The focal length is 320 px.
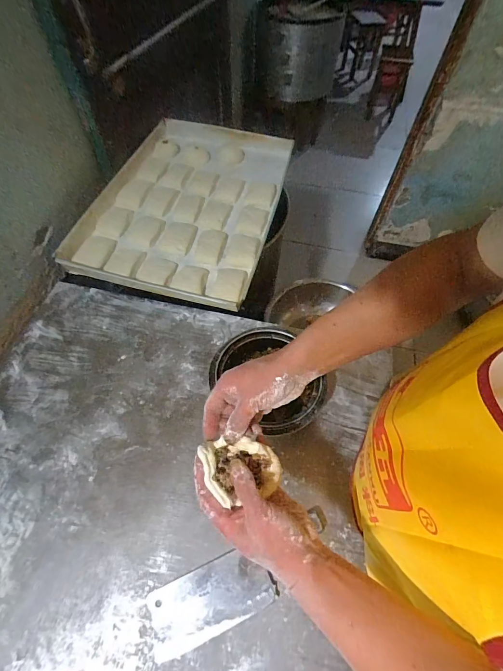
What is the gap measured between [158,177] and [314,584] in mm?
982

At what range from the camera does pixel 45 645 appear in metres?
0.43

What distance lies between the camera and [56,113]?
2.351 ft

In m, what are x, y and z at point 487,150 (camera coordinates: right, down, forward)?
(0.929, -0.726, 1.261)

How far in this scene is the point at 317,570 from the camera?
0.30 meters

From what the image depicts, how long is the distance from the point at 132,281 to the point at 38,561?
50.0cm

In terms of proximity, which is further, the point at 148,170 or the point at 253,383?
the point at 148,170

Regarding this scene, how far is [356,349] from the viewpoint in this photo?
37.6cm

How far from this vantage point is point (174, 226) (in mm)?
785

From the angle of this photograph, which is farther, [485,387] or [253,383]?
[253,383]

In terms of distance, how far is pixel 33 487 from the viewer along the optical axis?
53.0cm

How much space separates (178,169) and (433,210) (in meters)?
1.25

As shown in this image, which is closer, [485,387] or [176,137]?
[485,387]

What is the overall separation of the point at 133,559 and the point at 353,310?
1.579 feet

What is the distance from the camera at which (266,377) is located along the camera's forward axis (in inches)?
13.84

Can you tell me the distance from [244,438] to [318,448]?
0.813ft

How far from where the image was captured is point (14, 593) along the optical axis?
18.12 inches

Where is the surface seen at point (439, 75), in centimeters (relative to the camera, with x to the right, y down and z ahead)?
(64.5, -89.0, 110.0)

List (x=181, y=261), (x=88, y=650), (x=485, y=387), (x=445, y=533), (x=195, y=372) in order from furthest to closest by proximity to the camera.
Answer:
(x=181, y=261) > (x=195, y=372) > (x=88, y=650) > (x=445, y=533) > (x=485, y=387)

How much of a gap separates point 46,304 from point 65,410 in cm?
27.8

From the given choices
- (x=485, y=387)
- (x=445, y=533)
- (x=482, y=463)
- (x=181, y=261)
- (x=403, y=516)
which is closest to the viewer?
(x=485, y=387)

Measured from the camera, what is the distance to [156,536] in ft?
1.63

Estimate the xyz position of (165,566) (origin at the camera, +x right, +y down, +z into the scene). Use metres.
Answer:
(-0.127, 0.342, 0.475)
